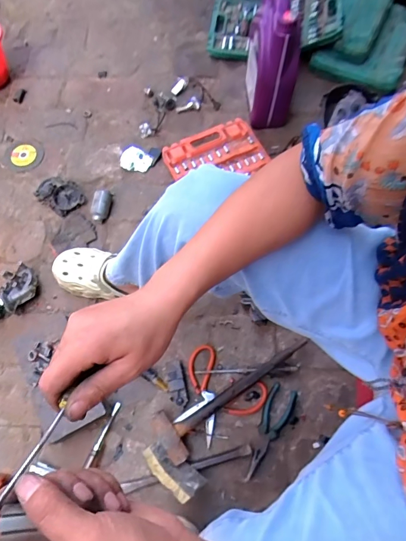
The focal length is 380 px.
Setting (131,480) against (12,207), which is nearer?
(131,480)

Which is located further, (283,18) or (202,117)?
(202,117)

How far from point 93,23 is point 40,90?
0.276 metres

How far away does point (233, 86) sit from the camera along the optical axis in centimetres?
101.7

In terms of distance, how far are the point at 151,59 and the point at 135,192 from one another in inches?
16.68

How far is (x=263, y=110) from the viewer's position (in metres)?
0.958

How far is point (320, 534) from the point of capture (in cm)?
34.6

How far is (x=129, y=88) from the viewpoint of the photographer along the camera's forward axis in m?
1.023

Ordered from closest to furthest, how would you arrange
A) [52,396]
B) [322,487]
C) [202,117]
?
[52,396] < [322,487] < [202,117]

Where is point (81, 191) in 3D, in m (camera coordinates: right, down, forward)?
(-0.295, -0.194, 0.922)

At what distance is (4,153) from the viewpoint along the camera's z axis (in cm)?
97.6

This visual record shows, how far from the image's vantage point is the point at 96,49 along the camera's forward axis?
109.8 centimetres

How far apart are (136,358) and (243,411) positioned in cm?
54.5

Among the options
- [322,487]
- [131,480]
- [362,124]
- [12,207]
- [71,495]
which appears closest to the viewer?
[71,495]

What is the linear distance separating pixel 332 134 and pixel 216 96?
29.77 inches

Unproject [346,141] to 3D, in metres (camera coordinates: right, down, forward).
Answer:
(0.126, -0.113, 0.330)

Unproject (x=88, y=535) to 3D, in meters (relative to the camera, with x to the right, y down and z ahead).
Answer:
(-0.067, 0.155, 0.220)

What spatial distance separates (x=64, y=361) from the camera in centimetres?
28.5

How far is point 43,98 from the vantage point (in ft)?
3.375

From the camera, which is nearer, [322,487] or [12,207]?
[322,487]

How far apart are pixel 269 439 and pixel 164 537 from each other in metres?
0.548

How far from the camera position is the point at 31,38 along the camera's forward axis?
1089 mm

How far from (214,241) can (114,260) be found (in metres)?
0.377
